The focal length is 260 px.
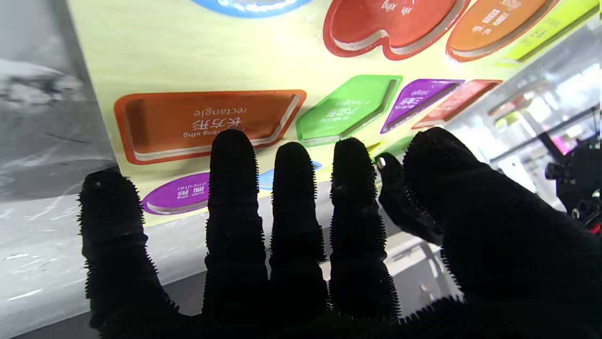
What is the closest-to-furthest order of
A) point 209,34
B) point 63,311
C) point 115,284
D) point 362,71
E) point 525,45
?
point 209,34 → point 115,284 → point 362,71 → point 525,45 → point 63,311

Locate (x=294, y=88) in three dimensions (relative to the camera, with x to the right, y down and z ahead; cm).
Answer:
(-0.1, -3.1, 9.5)

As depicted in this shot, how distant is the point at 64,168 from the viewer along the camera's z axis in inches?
3.43

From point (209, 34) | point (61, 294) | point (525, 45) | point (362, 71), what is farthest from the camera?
point (61, 294)

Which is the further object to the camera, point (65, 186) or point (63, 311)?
point (63, 311)

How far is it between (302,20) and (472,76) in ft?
0.451

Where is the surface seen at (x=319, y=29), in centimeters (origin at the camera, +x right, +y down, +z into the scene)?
(0.7, -4.2, 7.6)

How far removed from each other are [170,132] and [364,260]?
0.282 ft

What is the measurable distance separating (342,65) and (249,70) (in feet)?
0.120

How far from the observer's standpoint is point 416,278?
74.0 centimetres

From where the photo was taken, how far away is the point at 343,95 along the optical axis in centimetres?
11.4

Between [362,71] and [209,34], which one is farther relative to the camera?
[362,71]

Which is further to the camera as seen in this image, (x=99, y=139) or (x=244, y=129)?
(x=244, y=129)

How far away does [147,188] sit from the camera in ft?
0.383

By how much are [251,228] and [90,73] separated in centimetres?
6.2

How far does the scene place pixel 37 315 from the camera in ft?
0.865

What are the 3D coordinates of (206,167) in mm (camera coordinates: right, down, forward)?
(-43, -2, 122)

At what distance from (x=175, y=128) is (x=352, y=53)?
0.221 feet

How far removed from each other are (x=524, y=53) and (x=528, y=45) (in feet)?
0.033

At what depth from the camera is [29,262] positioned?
0.142m

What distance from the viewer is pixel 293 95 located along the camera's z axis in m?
0.099

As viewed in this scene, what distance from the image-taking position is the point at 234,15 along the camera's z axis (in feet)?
0.203

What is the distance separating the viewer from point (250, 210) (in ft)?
0.298
